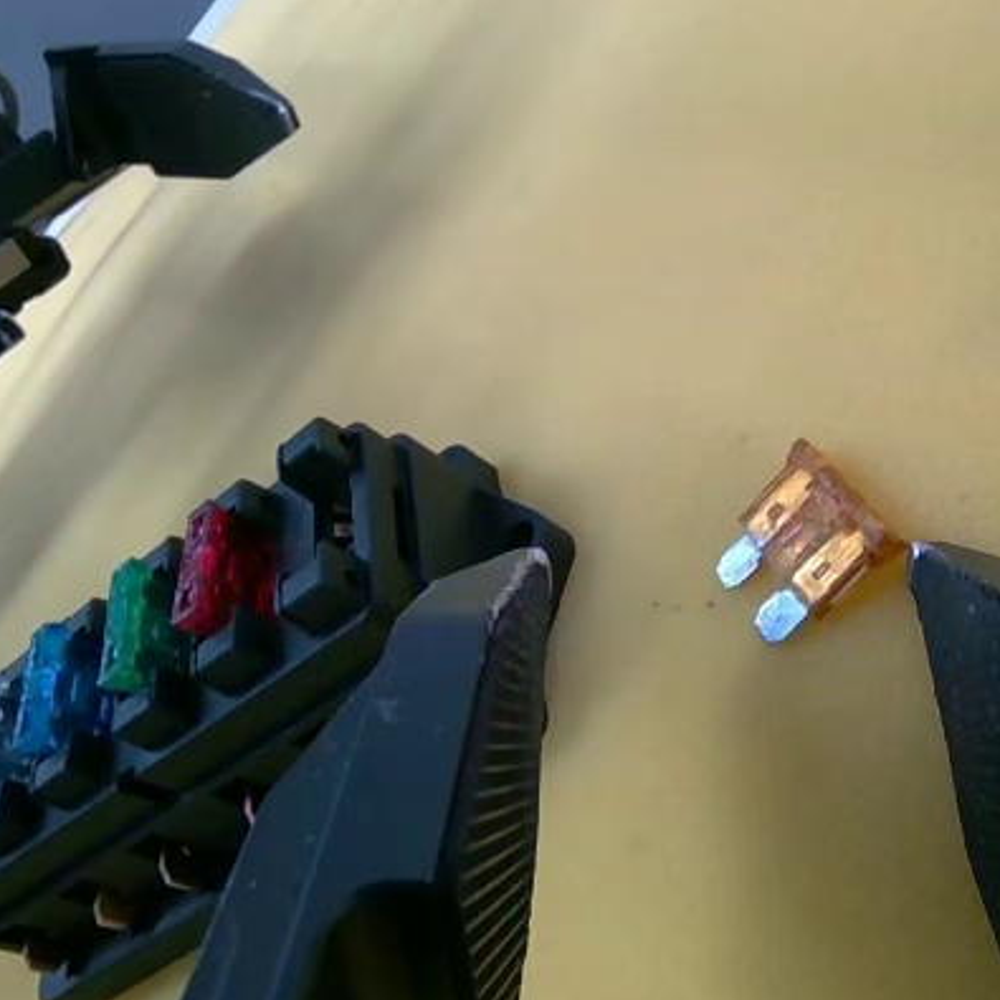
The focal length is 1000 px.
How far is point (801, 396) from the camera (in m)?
0.126
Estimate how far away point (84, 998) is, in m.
0.154
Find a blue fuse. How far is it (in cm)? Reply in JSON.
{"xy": [64, 700], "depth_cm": 14.1}
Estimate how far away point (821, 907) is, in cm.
9.3
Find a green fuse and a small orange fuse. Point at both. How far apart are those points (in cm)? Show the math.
Green fuse: at (143, 639), depth ≈ 13.2 cm
Small orange fuse: at (811, 525), depth ≈ 11.3 cm
Difference in the image plane ≈ 8.8 cm
Depth difference = 13.2 - 11.3 = 1.9 cm
Distance = sqrt(difference in the image plane^2 + depth difference^2) = sqrt(8.8^2 + 1.9^2) = 9.0 cm
